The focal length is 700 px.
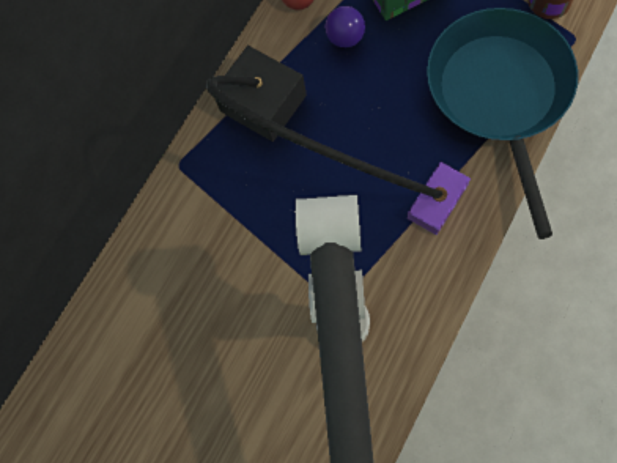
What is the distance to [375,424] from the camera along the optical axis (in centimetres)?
101.8

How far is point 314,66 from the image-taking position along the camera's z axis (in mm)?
1206

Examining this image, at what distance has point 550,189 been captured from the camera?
1911 mm

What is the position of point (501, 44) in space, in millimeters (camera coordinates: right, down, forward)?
(327, -316, 1184)

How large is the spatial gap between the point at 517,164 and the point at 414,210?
17.3cm

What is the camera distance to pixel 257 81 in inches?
43.98

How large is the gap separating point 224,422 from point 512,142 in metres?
0.611

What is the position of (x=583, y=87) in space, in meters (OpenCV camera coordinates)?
(0.787, -0.413, 1.996)

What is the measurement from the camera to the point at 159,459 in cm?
103.0

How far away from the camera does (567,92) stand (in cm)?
111.8

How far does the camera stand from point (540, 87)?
1.154 m

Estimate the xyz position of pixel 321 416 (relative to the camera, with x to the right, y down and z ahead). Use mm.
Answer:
(20, 271, 1028)

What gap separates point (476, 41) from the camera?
1.190 meters

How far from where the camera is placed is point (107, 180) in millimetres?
1527

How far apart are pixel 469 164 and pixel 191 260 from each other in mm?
471

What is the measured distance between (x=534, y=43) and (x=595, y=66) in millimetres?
967
